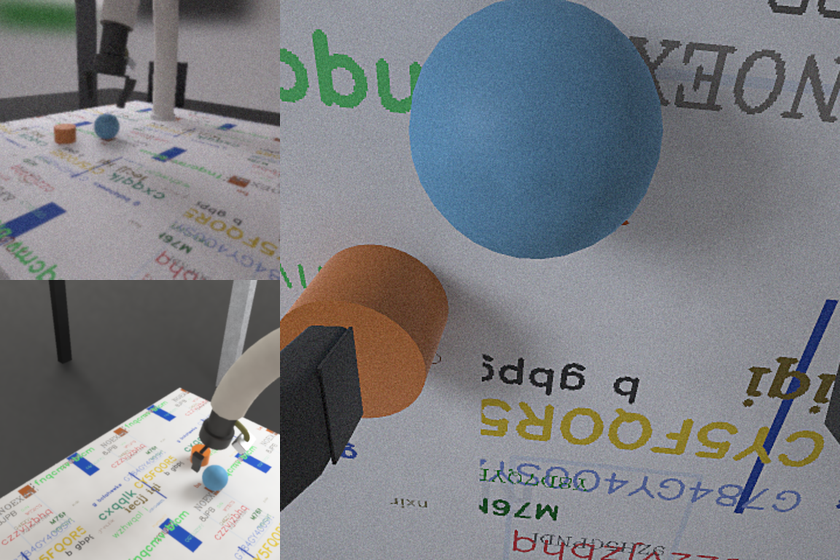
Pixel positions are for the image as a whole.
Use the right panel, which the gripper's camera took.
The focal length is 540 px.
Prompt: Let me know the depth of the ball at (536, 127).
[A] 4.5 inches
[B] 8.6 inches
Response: [A]

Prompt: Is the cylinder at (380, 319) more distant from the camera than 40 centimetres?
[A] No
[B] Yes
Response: [A]

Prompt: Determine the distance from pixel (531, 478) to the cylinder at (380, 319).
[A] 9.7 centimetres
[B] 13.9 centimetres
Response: [B]

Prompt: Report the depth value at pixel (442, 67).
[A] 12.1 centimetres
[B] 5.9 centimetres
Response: [A]

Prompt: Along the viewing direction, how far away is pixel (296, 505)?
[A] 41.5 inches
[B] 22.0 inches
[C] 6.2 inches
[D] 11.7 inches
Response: [D]

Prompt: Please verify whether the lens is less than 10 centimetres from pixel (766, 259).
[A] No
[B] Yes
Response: [A]

